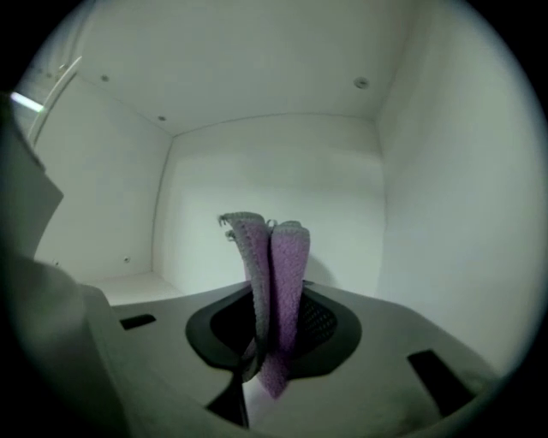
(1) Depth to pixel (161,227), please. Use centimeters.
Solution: It's 20.4 cm away.
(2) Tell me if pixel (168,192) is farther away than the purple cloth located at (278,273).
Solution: yes
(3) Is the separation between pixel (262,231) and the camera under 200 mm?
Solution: yes
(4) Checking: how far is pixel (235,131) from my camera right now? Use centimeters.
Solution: About 18.1 cm.
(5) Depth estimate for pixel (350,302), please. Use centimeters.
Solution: Depth: 6.0 cm.
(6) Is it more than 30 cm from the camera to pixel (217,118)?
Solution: no
